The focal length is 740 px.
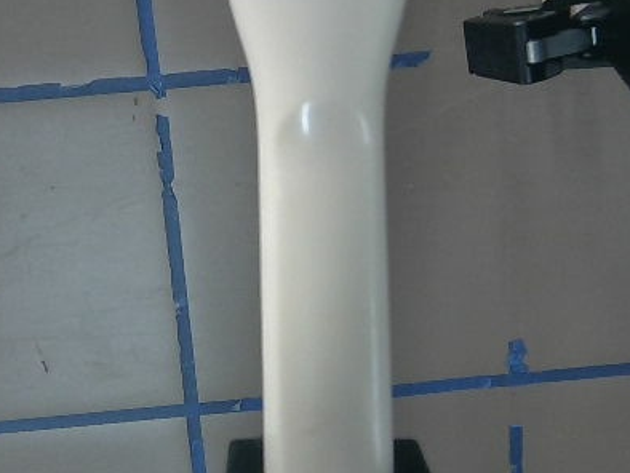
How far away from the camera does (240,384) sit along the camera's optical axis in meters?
0.54

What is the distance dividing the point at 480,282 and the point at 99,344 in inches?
10.90

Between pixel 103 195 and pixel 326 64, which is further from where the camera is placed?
pixel 103 195

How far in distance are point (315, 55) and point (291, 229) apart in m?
0.03

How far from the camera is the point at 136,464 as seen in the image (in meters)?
0.55

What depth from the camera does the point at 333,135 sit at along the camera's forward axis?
0.428ft

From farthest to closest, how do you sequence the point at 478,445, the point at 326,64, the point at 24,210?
the point at 478,445, the point at 24,210, the point at 326,64

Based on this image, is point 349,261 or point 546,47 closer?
point 349,261

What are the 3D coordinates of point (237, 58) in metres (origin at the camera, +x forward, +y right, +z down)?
(0.489, -0.052, -0.119)

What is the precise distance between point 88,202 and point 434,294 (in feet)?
0.83

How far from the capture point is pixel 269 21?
0.421ft

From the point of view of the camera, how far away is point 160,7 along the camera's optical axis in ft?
1.56

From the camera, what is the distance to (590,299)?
1.814 ft

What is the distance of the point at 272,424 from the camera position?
0.446ft

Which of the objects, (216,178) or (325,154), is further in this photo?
(216,178)

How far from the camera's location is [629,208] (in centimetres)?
53.9

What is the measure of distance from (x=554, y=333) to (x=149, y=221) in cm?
30.4

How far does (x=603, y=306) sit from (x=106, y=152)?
371 mm

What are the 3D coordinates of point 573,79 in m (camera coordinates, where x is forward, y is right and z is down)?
(0.513, 0.174, -0.107)

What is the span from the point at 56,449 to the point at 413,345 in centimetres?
27.4

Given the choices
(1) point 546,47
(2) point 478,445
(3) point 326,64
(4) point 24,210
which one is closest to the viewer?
(3) point 326,64

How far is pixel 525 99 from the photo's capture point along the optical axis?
513 millimetres

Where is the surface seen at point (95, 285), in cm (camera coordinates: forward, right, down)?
(51.6, -15.5, 3.5)
